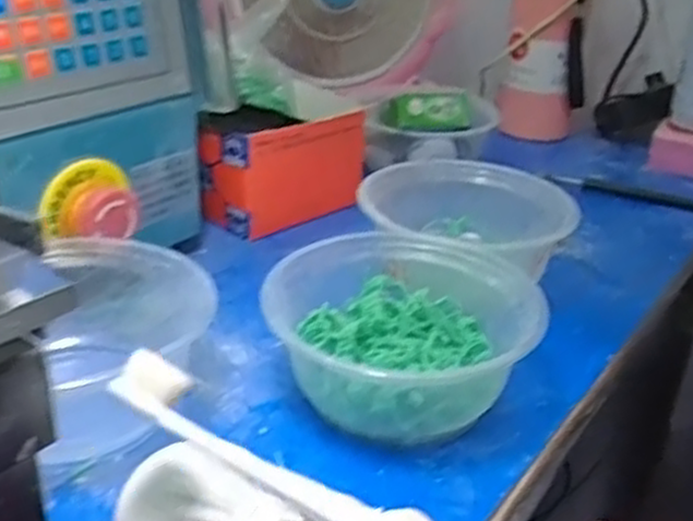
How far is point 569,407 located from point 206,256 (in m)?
0.27

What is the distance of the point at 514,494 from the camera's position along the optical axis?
14.65 inches

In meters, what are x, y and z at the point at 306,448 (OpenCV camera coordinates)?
(-0.019, 0.088, 0.385)

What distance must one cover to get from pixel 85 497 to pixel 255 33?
1.256 ft

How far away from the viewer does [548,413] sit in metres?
0.42

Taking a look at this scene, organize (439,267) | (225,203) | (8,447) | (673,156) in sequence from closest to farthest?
(8,447), (439,267), (225,203), (673,156)

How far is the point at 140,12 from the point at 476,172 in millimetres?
225

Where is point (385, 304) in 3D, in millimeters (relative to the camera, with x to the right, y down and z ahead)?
(21, 23, 427)

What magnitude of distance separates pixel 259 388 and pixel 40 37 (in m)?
0.21

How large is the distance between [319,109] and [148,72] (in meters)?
0.21

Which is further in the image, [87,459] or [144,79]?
[144,79]

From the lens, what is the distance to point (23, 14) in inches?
16.18

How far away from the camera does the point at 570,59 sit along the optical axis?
761 millimetres

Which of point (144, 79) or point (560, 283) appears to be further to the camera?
point (560, 283)

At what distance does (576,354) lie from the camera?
46.7cm

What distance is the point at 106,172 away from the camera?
0.46 m

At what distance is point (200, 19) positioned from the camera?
0.52 metres

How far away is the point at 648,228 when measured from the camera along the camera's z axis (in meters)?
0.63

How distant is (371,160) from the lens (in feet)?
2.30

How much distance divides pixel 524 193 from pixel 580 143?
11.52 inches

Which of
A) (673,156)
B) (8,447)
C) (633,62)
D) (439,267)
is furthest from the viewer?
(633,62)

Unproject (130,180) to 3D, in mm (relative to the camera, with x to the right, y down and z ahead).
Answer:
(-126, -46, 487)
